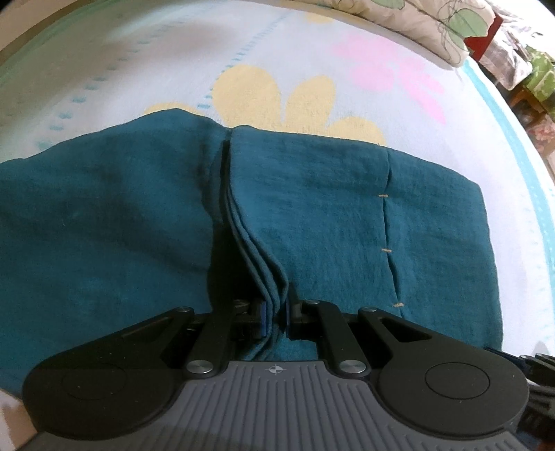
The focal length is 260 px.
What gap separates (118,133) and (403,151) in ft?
0.865

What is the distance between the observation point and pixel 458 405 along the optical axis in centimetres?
4.0

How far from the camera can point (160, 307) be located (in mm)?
136

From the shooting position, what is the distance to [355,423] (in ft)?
0.142

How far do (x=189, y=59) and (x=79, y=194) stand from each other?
0.218 metres

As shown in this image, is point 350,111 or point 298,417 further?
point 350,111

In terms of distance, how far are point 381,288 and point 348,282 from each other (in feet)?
0.080

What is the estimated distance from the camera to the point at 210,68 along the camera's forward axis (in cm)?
24.6

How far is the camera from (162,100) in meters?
0.211

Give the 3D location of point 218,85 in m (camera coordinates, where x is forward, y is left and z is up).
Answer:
(0.233, 0.057, 0.160)

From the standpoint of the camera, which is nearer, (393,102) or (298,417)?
(298,417)

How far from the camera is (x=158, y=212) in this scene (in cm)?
14.9

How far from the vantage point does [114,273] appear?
0.450 ft

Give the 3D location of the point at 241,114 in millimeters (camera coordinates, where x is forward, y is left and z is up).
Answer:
(217, 29, 114)

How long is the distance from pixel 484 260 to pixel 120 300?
0.283m

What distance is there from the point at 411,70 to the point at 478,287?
413mm

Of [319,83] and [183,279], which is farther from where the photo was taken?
[319,83]

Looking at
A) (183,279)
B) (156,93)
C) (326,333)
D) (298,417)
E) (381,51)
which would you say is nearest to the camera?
(298,417)

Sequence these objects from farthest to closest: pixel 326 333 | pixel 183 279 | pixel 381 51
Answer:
pixel 381 51 → pixel 183 279 → pixel 326 333

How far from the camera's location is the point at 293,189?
170mm

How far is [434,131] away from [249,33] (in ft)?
0.995

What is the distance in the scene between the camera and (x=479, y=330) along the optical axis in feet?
0.507

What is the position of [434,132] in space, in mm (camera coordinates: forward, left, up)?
(272, -208, 140)
